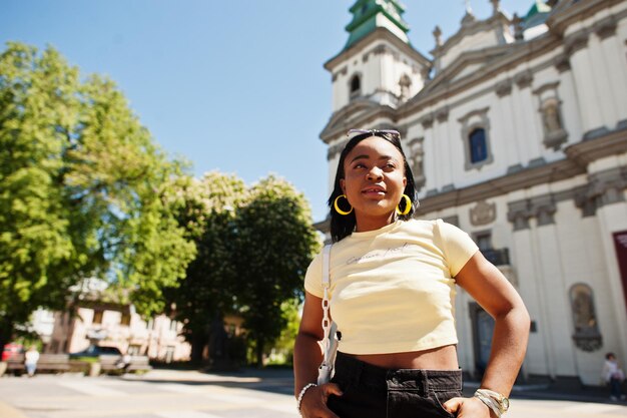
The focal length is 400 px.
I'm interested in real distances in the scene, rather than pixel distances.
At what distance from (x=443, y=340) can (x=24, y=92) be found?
1727 centimetres

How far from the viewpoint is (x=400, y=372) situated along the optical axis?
144cm

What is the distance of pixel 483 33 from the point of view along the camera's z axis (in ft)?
79.2

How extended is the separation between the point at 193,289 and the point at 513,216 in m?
18.3

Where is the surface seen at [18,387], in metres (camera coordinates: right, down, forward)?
(-8.65, 5.23, 11.76)

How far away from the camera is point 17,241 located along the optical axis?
11.9 metres

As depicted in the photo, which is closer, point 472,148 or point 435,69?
point 472,148

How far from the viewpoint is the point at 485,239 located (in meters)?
19.6

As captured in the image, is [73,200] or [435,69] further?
[435,69]

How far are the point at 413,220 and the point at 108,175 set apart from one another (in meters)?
14.7

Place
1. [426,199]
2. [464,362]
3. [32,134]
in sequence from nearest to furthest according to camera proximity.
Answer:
1. [32,134]
2. [464,362]
3. [426,199]

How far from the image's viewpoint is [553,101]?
62.0 feet

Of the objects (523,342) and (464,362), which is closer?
(523,342)

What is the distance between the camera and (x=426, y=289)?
1544 millimetres

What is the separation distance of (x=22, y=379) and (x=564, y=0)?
2775cm

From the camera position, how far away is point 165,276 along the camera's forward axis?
17.4 meters

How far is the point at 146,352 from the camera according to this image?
40688 mm

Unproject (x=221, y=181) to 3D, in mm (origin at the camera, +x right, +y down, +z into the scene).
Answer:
(-6234, -1840, 27281)

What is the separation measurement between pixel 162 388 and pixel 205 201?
13.8 m

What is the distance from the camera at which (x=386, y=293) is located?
1.57 m

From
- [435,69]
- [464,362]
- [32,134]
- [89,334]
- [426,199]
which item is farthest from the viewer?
[89,334]

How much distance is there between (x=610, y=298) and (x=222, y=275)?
63.7ft

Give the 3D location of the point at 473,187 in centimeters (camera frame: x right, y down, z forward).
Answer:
(796, -105, 1998)
